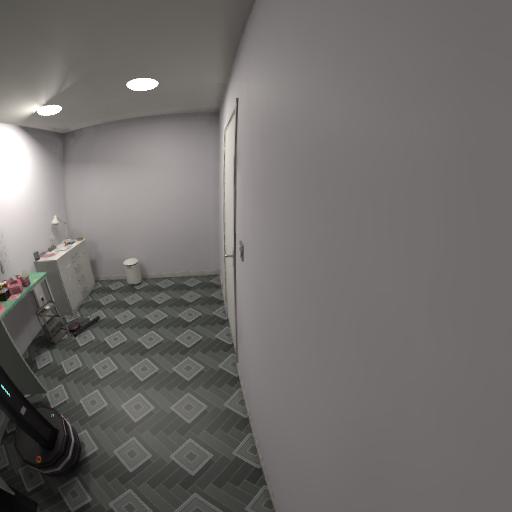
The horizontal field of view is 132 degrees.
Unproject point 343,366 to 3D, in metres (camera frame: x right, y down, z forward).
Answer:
(0.129, 0.163, 0.281)

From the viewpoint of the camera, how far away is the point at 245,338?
1.23 meters

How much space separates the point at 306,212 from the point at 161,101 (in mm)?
2600

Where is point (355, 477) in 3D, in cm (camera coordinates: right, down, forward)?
(15.7, 35.0, 19.8)

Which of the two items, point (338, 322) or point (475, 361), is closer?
point (475, 361)

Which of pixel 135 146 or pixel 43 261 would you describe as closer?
pixel 43 261

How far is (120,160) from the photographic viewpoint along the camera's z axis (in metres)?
2.58

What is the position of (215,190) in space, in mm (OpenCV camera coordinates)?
(-585, -947, 3077)

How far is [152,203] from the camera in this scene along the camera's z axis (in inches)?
115.27

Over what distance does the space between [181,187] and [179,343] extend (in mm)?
2097

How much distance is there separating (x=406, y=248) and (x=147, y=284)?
11.409 feet

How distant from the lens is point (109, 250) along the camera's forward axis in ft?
9.84

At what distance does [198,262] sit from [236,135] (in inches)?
99.85

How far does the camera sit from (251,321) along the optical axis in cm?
100.4

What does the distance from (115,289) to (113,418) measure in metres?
2.19

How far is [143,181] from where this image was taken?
9.123 ft

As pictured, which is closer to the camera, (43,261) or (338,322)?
(338,322)

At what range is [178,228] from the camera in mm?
3153

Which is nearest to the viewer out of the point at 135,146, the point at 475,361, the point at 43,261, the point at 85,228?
the point at 475,361

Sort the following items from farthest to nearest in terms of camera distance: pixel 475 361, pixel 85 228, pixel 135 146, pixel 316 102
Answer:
pixel 85 228, pixel 135 146, pixel 316 102, pixel 475 361

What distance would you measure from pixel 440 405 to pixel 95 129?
3883mm

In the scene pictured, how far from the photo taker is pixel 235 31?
0.81m

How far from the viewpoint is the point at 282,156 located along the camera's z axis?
1.587 feet
